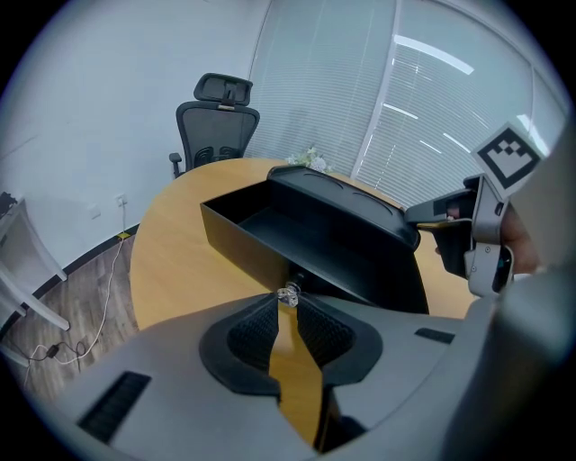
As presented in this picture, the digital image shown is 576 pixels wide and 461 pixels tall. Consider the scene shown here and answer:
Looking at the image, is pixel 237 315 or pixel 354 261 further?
pixel 354 261

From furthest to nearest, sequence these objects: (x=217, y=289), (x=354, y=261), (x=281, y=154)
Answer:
(x=281, y=154), (x=354, y=261), (x=217, y=289)

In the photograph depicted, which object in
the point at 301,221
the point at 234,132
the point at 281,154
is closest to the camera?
the point at 301,221

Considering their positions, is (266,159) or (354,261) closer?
(354,261)

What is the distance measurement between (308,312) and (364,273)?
0.362 feet

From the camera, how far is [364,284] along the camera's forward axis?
0.15 m

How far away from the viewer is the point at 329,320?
0.219 feet

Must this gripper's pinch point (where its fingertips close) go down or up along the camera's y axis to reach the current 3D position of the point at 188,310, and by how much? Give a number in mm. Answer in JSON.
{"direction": "down", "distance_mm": 19}

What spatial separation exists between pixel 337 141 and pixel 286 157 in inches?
16.59

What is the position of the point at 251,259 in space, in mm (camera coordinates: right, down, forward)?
(-35, 29, 126)

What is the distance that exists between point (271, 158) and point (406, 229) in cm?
118.8

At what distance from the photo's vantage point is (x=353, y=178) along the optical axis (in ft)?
2.73

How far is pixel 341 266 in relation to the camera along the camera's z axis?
157mm

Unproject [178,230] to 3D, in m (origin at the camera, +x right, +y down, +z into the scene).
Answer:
(-0.155, 0.002, 0.162)

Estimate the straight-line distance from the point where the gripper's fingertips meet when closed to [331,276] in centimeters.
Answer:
5.8

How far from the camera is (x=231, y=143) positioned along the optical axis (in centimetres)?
82.2

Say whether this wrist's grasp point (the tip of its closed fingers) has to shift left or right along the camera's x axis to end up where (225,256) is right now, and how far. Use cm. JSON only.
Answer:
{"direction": "left", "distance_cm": 7.8}

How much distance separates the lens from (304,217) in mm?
207

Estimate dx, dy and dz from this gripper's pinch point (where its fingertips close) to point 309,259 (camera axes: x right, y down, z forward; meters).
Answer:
(0.017, -0.017, 0.048)

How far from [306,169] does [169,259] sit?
0.976ft

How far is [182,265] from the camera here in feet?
0.41

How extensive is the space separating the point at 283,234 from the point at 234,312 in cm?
12.2

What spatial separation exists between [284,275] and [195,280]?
92 millimetres

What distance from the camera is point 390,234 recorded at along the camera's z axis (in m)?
0.15

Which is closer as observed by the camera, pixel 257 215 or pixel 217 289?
pixel 217 289

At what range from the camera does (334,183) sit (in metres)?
0.26

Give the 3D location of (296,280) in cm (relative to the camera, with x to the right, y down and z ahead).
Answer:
(0.7, 4.3, 10.9)
